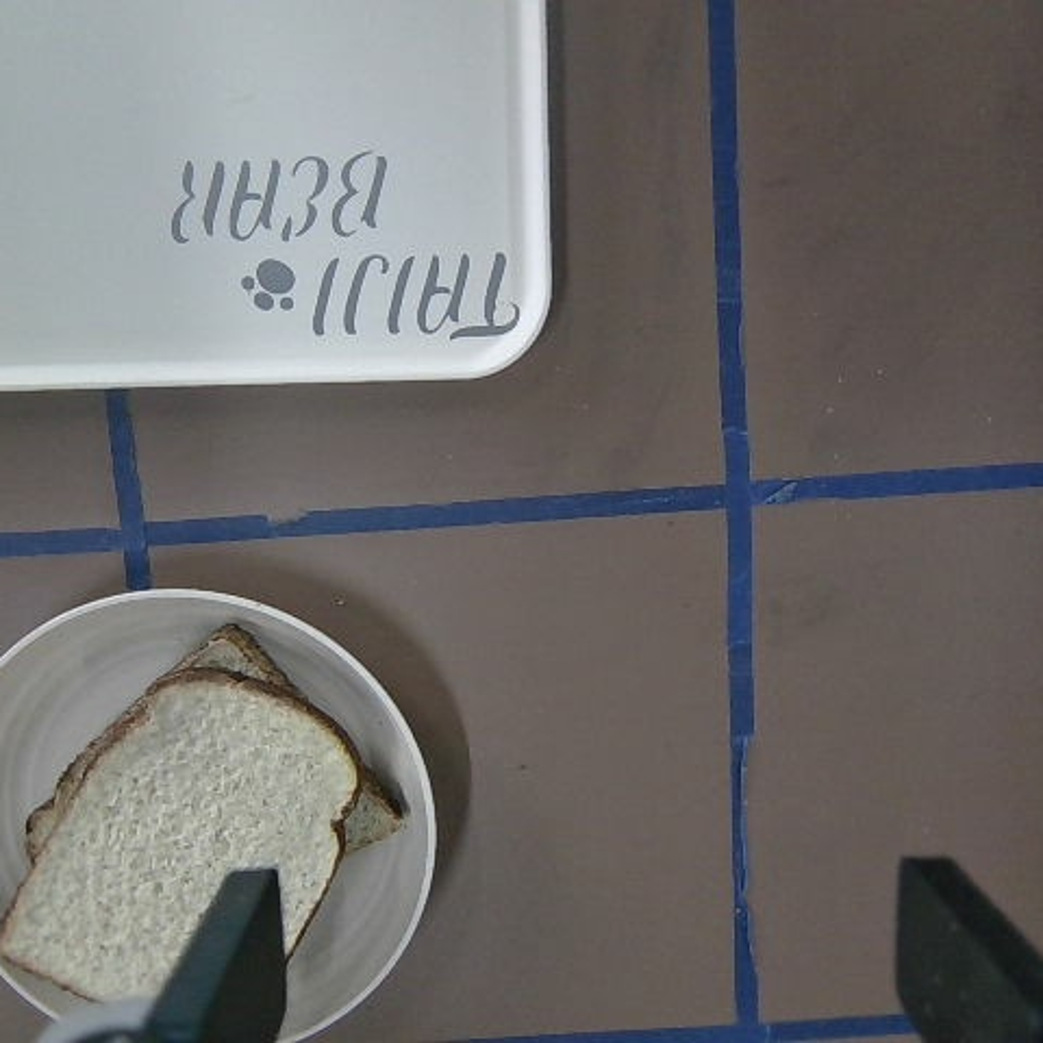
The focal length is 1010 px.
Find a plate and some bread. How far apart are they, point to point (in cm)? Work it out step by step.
Plate: at (72, 674), depth ≈ 40.7 cm
Bread: at (222, 772), depth ≈ 38.6 cm
Offset across the image ≈ 7.4 cm
Depth offset = 40.7 - 38.6 = 2.1 cm
Straight-line distance = √(offset across the image² + depth offset²) = √(7.4² + 2.1²) = 7.7 cm
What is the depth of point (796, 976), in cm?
43.7
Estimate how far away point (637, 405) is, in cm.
40.0
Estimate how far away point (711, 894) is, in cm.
43.1
